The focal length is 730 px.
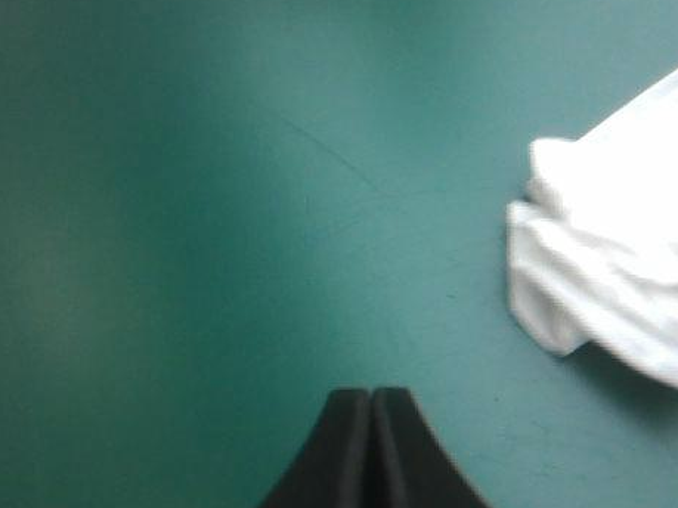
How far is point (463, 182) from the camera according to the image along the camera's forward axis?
1.500 ft

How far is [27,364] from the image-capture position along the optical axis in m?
0.46

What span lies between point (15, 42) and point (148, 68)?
111 millimetres

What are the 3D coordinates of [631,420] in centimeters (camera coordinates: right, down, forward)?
(15.6, 8.9, 38.7)

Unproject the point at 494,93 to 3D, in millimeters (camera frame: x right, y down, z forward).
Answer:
(103, -106, 479)

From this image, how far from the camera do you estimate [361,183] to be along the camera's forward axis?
46.8 centimetres

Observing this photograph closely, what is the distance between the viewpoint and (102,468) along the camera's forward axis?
1.385 feet

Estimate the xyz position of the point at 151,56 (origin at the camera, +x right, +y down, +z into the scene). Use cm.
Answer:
(-13.5, -14.3, 53.6)

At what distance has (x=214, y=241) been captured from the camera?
0.47 metres

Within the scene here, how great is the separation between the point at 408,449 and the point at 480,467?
315 mm

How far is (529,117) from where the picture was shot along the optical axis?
468 mm

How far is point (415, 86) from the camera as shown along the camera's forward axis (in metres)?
0.49

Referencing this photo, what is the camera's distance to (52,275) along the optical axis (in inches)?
18.77

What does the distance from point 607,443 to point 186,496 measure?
0.23m

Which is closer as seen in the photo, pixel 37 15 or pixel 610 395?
pixel 610 395

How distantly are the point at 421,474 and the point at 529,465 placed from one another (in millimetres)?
322

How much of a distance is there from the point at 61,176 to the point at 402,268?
9.58 inches

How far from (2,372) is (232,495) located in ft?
0.54

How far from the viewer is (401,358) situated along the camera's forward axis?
418mm

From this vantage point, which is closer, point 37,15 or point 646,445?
point 646,445
